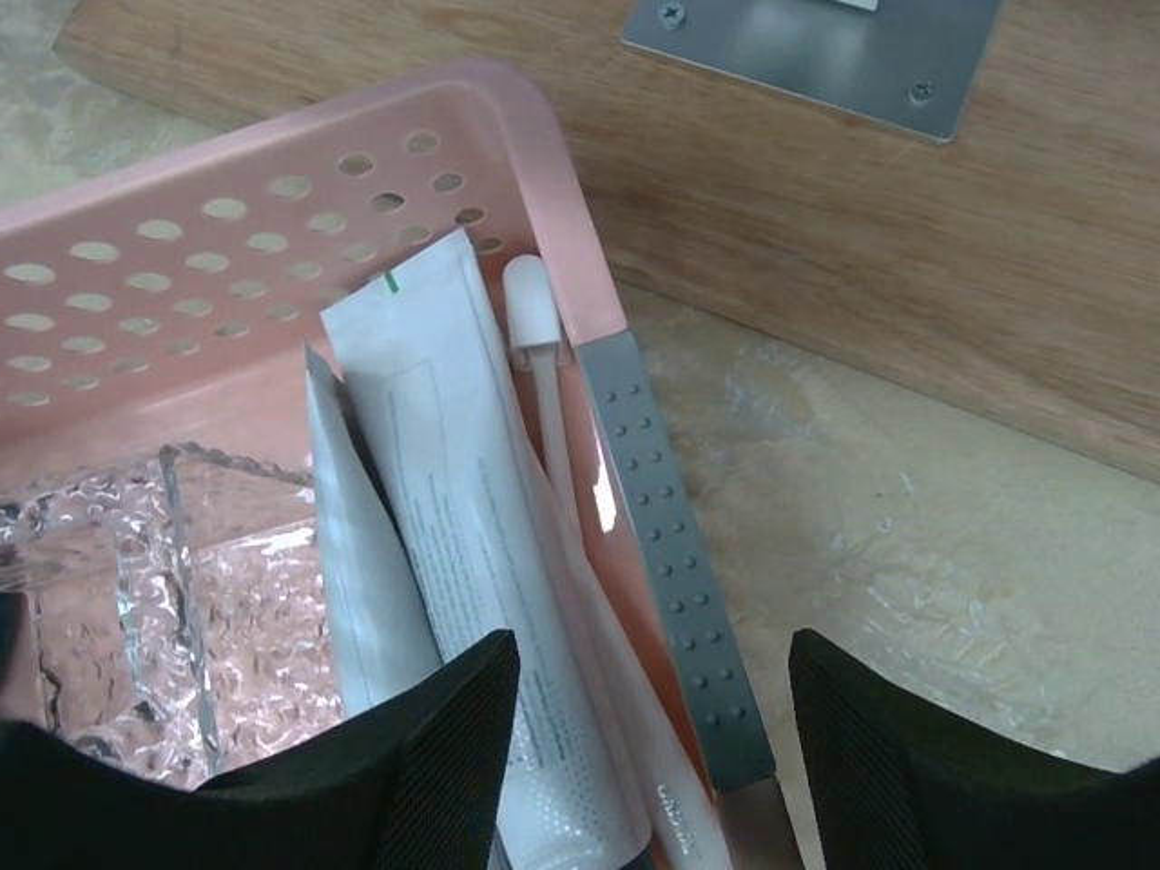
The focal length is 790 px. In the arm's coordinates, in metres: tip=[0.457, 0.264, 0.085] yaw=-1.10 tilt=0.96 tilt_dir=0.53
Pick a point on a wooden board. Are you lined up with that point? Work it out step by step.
Wooden board: pixel (1124, 272)
Where the gripper would land if it went straight down: (654, 638)
Gap right in the picture ≈ 0.121 m
Gap up in the picture ≈ 0.093 m
Picture right, in the arm's axes = (cos(yaw), sin(yaw)) = (cos(-1.10), sin(-1.10)) = (0.454, -0.891)
Picture up, in the arm's axes = (-sin(yaw), cos(yaw)) = (0.891, 0.454)
Move = gap right · picture right + gap up · picture up = 0.121 · (0.454, -0.891) + 0.093 · (0.891, 0.454) = (0.138, -0.066) m
Target = tip + move = (0.457, 0.264) + (0.138, -0.066) = (0.595, 0.198) m
Distance to move = √(0.138² + (-0.066)²) = 0.153 m
Lined up (within 0.02 m)? 0.153 ≥ 0.02, so no
